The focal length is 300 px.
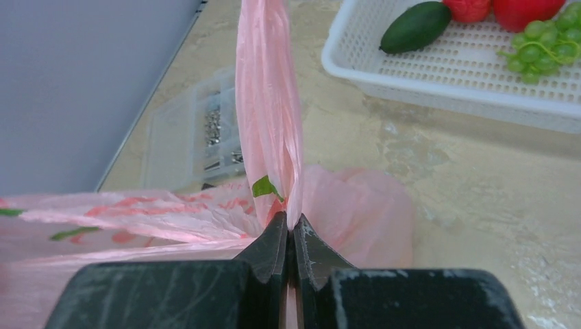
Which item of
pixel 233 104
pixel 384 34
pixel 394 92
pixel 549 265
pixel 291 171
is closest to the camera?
pixel 291 171

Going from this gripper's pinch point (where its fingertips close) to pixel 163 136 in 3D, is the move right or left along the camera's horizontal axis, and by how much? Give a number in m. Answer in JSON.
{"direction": "left", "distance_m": 0.271}

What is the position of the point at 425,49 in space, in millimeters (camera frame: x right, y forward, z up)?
(197, 451, 181)

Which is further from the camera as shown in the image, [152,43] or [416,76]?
[152,43]

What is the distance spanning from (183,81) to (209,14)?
0.615 ft

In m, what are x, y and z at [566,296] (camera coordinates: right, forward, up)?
(0.275, 0.300, -0.130)

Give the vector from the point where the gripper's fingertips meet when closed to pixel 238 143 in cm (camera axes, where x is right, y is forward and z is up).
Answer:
(-9.7, 36.7, 7.0)

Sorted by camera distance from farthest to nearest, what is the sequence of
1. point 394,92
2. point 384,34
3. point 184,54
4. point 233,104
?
point 184,54 → point 233,104 → point 384,34 → point 394,92

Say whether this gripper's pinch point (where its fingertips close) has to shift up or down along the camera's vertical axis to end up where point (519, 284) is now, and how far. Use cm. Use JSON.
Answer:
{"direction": "down", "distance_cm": 9.9}

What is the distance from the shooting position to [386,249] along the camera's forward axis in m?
0.350

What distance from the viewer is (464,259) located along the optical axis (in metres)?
0.343

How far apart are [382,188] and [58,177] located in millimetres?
654

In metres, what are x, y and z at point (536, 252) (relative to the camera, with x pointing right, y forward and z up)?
(0.262, 0.321, -0.091)

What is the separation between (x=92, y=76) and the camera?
2.035 feet

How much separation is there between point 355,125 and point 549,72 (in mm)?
244

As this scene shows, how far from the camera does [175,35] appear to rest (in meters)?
0.755

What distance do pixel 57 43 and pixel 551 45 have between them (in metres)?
0.785

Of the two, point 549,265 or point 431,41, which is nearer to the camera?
point 549,265

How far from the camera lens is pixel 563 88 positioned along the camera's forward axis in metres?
0.362

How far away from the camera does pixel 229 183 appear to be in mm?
504

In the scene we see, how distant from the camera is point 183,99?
62.5 centimetres

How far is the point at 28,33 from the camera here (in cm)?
52.0

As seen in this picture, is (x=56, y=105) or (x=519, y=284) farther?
(x=56, y=105)

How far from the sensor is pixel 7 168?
547 mm

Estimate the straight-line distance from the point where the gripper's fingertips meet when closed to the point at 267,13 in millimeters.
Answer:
98

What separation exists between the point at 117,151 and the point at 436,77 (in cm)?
66.5

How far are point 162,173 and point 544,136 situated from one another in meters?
0.602
